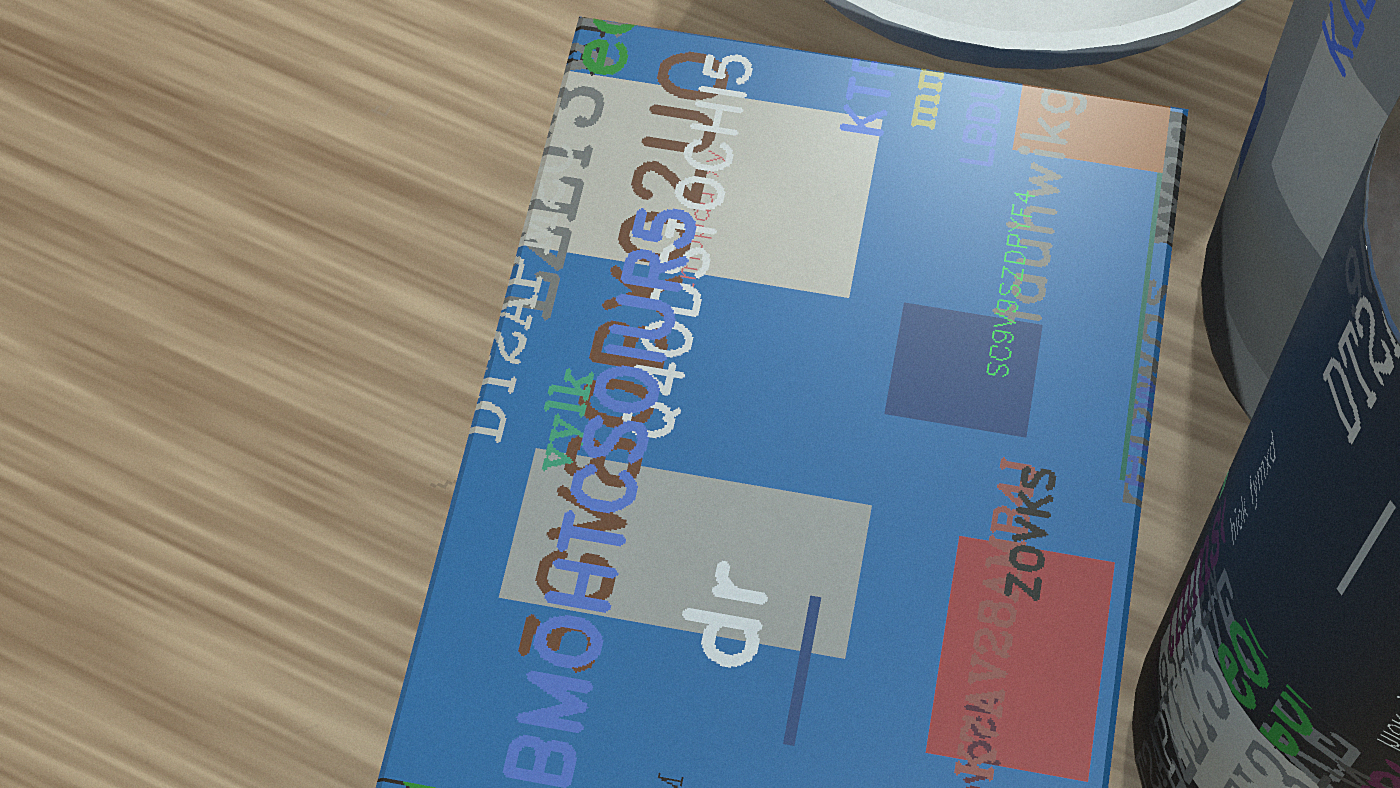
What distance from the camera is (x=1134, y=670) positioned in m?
0.313

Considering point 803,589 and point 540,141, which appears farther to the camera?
point 540,141

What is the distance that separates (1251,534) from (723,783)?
0.069 metres

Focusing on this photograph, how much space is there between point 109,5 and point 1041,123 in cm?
14.9

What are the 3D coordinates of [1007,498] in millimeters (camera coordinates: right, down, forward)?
(37, 13, 284)

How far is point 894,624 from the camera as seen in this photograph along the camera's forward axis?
0.909ft

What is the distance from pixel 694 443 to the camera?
0.288m

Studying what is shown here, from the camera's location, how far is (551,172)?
0.306 m

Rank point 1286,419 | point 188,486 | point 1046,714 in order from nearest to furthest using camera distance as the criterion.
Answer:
point 1286,419, point 1046,714, point 188,486

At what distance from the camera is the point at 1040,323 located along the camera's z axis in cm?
29.5

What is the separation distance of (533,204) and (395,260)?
4.6cm

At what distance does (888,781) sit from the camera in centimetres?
26.8

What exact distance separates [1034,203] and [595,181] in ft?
0.186

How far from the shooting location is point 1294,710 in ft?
0.798

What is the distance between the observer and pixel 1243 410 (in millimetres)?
326

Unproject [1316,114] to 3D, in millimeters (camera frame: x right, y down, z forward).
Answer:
(72, -32, 274)

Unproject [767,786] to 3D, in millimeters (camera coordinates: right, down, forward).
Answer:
(8, 45, 268)

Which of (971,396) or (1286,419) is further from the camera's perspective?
(971,396)

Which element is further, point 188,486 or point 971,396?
point 188,486

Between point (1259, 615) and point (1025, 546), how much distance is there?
46mm

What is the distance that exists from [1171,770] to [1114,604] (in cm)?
2.4

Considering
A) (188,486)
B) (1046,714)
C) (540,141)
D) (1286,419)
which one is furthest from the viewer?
(540,141)

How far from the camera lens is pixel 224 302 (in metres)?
0.340
